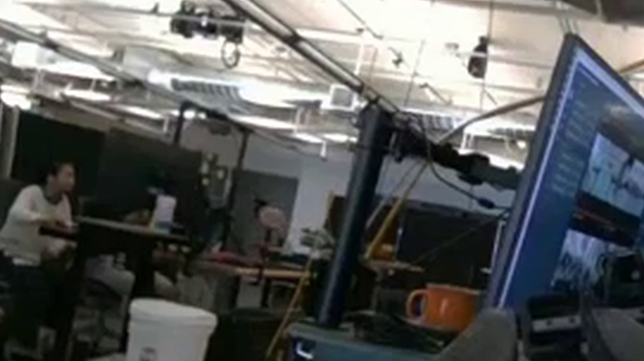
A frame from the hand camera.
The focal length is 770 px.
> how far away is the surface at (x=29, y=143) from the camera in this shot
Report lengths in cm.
Estimated at 522.4 cm.
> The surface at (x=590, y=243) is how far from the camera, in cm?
Estimated at 124.3 cm.
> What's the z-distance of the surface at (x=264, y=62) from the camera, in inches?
It's 224.7 in away.
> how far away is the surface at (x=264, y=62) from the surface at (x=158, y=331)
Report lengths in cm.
roughly 228.3 cm
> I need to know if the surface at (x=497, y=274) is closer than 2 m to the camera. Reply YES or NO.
YES.
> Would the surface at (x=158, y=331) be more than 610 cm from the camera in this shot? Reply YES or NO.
NO.
